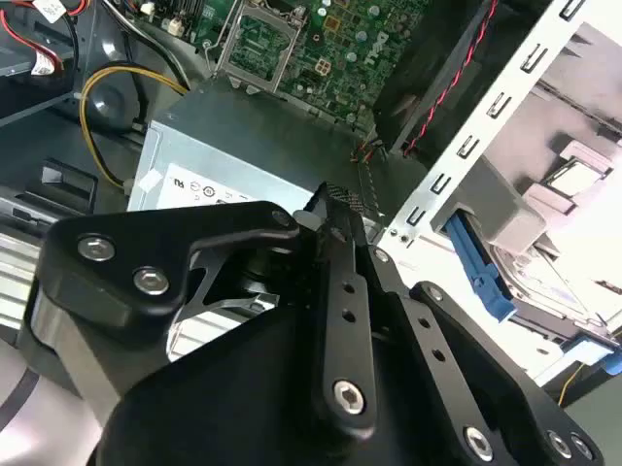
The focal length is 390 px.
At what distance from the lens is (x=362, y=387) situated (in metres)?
0.066

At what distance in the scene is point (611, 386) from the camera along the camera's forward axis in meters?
1.673

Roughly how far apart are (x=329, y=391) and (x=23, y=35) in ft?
1.035

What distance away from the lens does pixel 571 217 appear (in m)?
0.387

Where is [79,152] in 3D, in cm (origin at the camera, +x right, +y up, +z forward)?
(-18.3, 6.2, 30.4)

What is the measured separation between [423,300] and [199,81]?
0.957 ft

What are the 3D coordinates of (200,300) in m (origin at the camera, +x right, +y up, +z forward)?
(-0.027, -0.017, 0.097)

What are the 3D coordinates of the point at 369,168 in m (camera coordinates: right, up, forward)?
(0.045, 0.047, 0.286)

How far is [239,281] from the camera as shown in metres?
0.107

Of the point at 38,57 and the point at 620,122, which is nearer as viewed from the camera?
the point at 38,57

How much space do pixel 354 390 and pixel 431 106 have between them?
155 millimetres

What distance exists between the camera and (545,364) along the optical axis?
519mm

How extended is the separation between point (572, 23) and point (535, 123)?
209mm

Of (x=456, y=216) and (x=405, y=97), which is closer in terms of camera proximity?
(x=405, y=97)

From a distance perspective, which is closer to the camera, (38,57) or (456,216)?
(38,57)

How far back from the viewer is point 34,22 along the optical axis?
0.860 ft

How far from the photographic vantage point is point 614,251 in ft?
1.377

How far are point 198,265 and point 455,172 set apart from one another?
0.145 metres

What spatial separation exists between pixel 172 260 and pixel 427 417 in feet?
0.191

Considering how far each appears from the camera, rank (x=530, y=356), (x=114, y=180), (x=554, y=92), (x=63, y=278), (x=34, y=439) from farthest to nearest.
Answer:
(x=530, y=356) > (x=34, y=439) > (x=554, y=92) > (x=114, y=180) > (x=63, y=278)

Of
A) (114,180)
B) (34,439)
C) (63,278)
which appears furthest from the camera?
(34,439)

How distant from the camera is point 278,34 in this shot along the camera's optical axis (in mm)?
299

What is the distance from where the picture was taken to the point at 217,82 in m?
0.291
